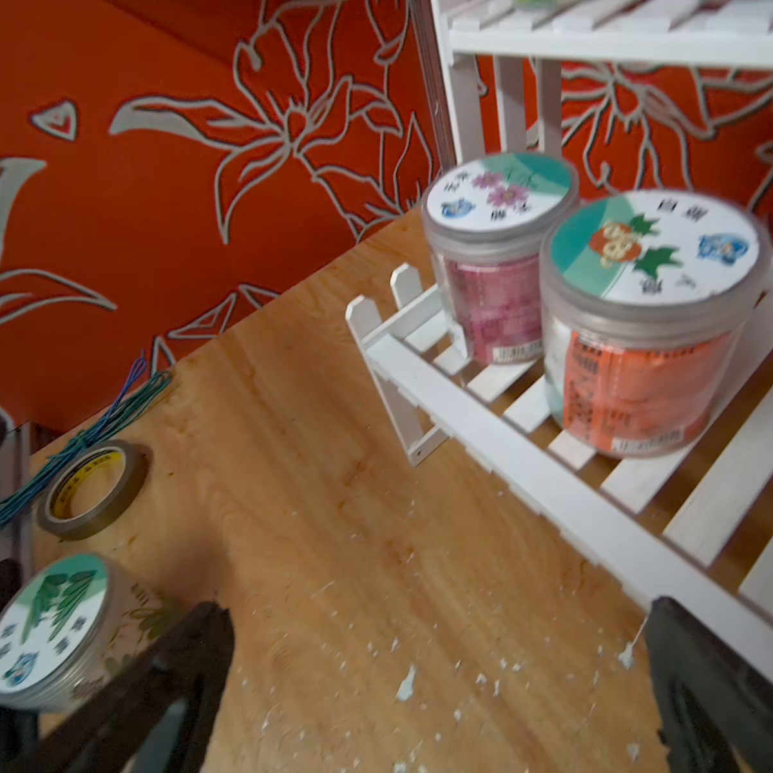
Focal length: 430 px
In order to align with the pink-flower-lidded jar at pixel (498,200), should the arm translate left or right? right
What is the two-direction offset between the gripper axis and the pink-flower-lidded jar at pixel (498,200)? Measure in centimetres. right 3.1, then up 6.4
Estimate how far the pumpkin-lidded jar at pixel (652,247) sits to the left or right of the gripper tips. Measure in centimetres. right 8.5
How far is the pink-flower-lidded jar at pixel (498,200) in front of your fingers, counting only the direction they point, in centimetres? 17.4
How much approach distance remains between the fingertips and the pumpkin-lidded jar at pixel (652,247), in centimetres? 11.4
